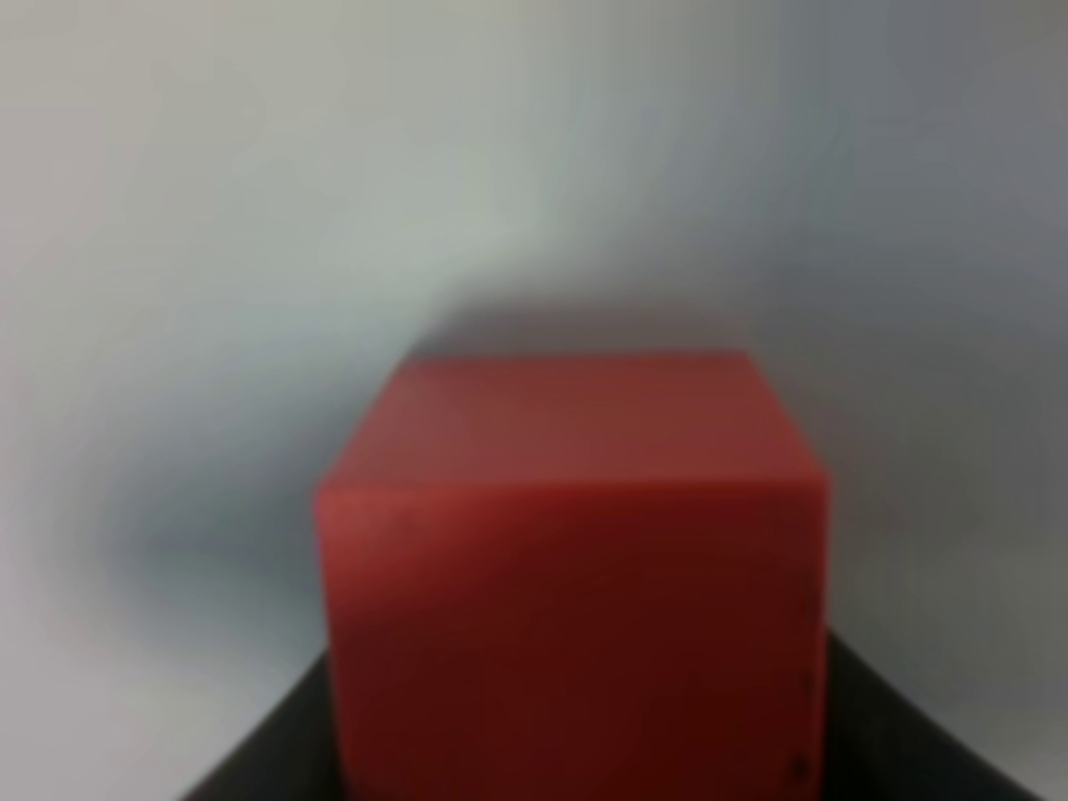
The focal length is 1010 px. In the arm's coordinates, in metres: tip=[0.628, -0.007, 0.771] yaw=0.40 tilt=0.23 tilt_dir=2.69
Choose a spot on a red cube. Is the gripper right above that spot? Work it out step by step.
Red cube: at (569, 574)
Going straight down, the gripper lands at: (558, 654)
Offset right in the picture ≈ 0.003 m
Offset up in the picture ≈ 0.020 m
Picture right, in the arm's axes = (cos(yaw), sin(yaw)) = (cos(0.40), sin(0.40)) = (0.921, 0.389)
Picture up, in the arm's axes = (-sin(yaw), cos(yaw)) = (-0.389, 0.921)
Move = offset right * picture right + offset up * picture up = 0.003 * (0.921, 0.389) + 0.020 * (-0.389, 0.921) = (-0.005, 0.020) m
Goal = tip + move = (0.628, -0.007) + (-0.005, 0.020) = (0.623, 0.013) m
Distance to move = sqrt((-0.005)^2 + 0.020^2) = 0.021 m
Lined up (within 0.02 m)? 0.021 >= 0.02, so no
